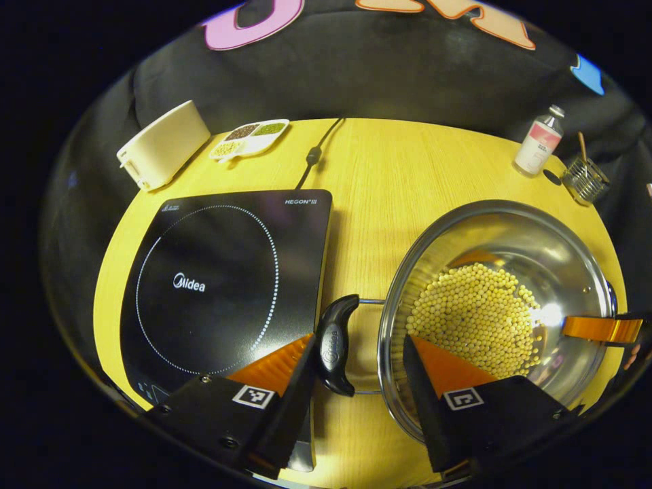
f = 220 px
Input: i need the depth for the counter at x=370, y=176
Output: Approximately 31.3 cm.
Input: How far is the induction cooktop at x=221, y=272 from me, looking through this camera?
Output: Approximately 19.3 cm.
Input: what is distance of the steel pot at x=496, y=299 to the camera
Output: Approximately 17.8 cm.
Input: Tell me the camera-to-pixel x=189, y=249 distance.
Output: Approximately 21.4 cm.
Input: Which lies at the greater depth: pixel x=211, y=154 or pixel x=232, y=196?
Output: Pixel x=211, y=154.
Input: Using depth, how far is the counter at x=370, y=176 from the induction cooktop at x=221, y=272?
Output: Approximately 25.4 cm.
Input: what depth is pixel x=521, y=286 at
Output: Approximately 17.4 cm.
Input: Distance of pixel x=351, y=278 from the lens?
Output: Approximately 22.6 cm.
